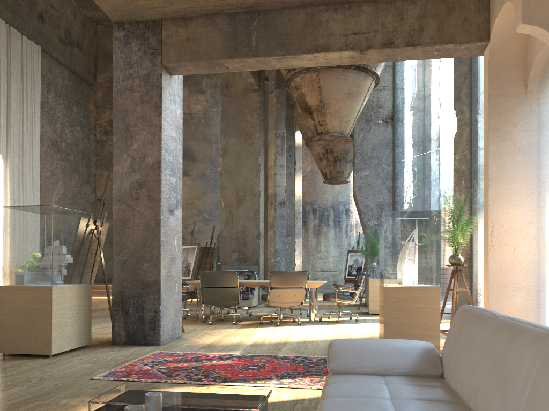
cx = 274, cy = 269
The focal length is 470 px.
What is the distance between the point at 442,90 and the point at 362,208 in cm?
578

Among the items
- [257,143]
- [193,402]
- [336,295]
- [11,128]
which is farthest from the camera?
[11,128]

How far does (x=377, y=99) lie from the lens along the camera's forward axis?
1149 centimetres

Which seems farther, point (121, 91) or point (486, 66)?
point (121, 91)

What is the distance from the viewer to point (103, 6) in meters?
5.27

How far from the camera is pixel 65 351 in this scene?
5148 mm

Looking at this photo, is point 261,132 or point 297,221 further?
point 297,221

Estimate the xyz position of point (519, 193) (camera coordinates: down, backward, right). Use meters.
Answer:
(-0.80, -4.98, 2.60)

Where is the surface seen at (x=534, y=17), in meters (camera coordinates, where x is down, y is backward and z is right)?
(-2.17, -4.06, 2.24)

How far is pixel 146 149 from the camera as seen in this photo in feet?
18.3

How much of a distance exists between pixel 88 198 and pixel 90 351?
16.3m

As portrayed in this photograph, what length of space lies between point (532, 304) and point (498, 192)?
1.23 metres

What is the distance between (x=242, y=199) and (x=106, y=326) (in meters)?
6.06

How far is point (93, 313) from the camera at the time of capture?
9703 mm

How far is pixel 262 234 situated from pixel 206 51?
7495 millimetres

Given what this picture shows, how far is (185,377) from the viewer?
3.86m

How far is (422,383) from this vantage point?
2192 millimetres

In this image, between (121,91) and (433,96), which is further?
(433,96)

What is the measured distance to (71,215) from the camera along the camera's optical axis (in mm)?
43507

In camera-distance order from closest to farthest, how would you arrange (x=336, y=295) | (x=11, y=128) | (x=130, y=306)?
1. (x=130, y=306)
2. (x=336, y=295)
3. (x=11, y=128)

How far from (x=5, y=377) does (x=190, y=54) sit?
3.95 m

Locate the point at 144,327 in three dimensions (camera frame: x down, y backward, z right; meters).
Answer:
(0.69, -5.57, -1.54)

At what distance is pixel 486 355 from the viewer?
1720 millimetres
